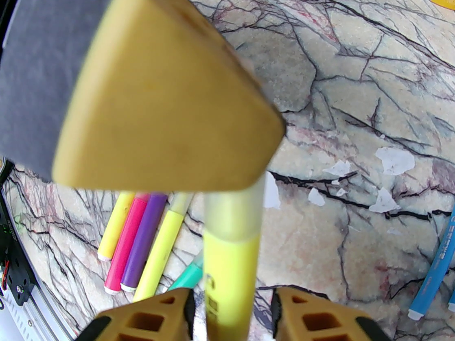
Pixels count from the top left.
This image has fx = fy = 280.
Question: Viewing this photo on a small screen that starts at the top and scrolls down, which of the yellow pen located at (161,248) or the blue pen located at (422,302) comes into view last?
(A) the yellow pen (B) the blue pen
Answer: B

Question: For a person facing the camera, which one is on their right, the yellow pen located at (161,248) or the blue pen located at (422,302)?
(A) the blue pen (B) the yellow pen
Answer: B

Question: Which horizontal direction in the image must a gripper holding the blue pen located at (422,302) go to deliver it to the green felt pen located at (192,274), right or left?
(A) right (B) left
Answer: B

Question: First claim: the green felt pen located at (192,274) is nearer the camera than the blue pen located at (422,302). Second claim: the blue pen located at (422,302) is nearer the camera than the green felt pen located at (192,274). Which is false, the first claim or the second claim?
(A) the first claim (B) the second claim
Answer: A

Question: If the items were listed from top to bottom as they appear in the image, would the yellow pen located at (161,248) come after the blue pen located at (422,302)?
(A) yes (B) no
Answer: B

